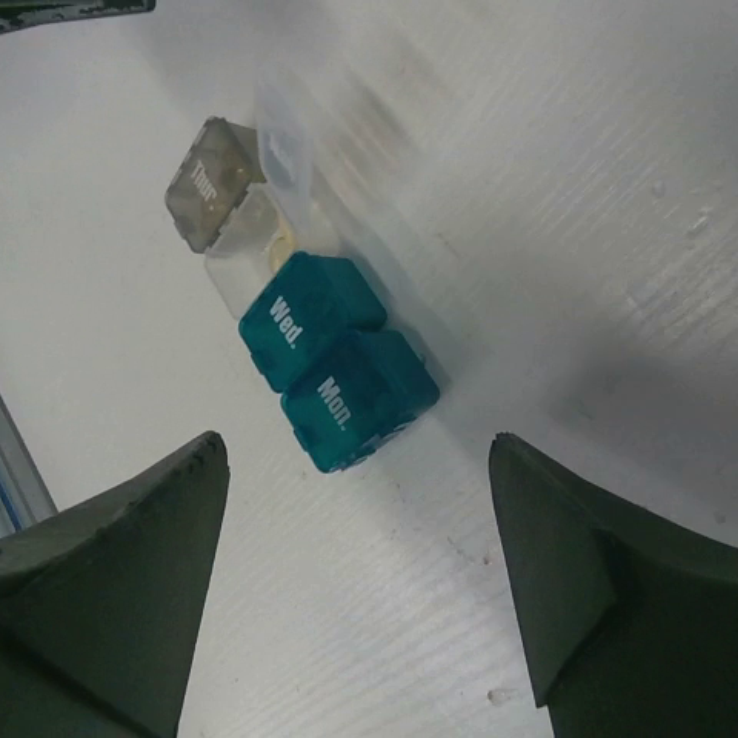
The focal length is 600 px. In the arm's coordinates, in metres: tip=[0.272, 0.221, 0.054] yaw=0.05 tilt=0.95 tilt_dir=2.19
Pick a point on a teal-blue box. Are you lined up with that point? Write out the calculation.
Teal-blue box: at (320, 299)
Going straight down, the gripper lands at: (395, 432)
Gap right in the picture ≈ -0.024 m
Gap up in the picture ≈ 0.036 m
Picture right, in the arm's axes = (cos(yaw), sin(yaw)) = (cos(0.05), sin(0.05)) = (0.999, 0.050)
Picture up, in the arm's axes = (-sin(yaw), cos(yaw)) = (-0.050, 0.999)
Move = gap right × picture right + gap up × picture up = -0.024 × (0.999, 0.050) + 0.036 × (-0.050, 0.999) = (-0.026, 0.035) m
Target = tip + move = (0.272, 0.221) + (-0.026, 0.035) = (0.246, 0.256) m
Length of the move = √((-0.026)² + 0.035²) = 0.044 m
Lined up (within 0.02 m)? 0.044 ≥ 0.02, so no
